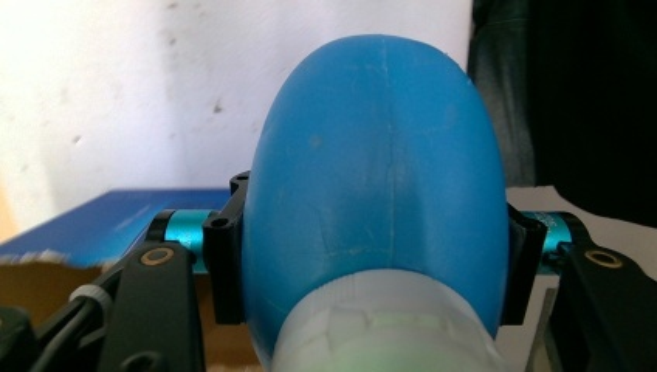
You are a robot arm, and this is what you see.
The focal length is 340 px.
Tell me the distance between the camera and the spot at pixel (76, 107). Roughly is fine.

Approx. 35 centimetres.

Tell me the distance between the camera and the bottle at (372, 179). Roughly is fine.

Approx. 7 centimetres.

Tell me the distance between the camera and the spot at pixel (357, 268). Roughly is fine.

Approx. 7 centimetres.

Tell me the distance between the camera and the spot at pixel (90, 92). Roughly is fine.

Approx. 34 centimetres.

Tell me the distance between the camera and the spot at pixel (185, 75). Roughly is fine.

Approx. 34 centimetres.

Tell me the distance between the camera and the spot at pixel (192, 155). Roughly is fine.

Approx. 37 centimetres.

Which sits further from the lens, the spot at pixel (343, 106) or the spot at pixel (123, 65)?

The spot at pixel (123, 65).

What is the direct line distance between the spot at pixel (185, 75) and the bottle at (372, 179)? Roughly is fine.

Approx. 33 centimetres.

